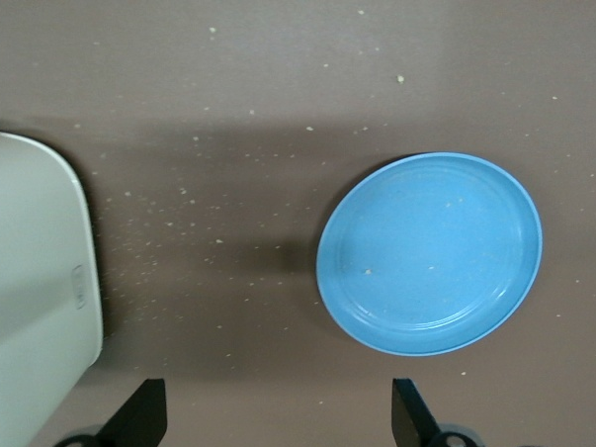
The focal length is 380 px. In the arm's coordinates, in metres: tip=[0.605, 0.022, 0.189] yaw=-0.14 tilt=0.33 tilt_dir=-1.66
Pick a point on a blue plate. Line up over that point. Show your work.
Blue plate: pixel (430, 252)
Spot straight below the gripper: (288, 222)
Error right in the image: about 0.130 m
Error up in the image: about -0.031 m
Image right, in the arm's axes = (cos(yaw), sin(yaw)) = (cos(-0.14), sin(-0.14)) = (0.990, -0.140)
Image up, in the arm's axes = (-sin(yaw), cos(yaw)) = (0.140, 0.990)
Move = error right * image right + error up * image up = 0.130 * (0.990, -0.140) + (-0.031) * (0.140, 0.990) = (0.124, -0.049) m
Target = tip + move = (0.605, 0.022) + (0.124, -0.049) = (0.729, -0.027) m
Distance to move = sqrt(0.124^2 + (-0.049)^2) = 0.133 m
Lined up before the move (within 0.02 m)? 0.133 >= 0.02, so no
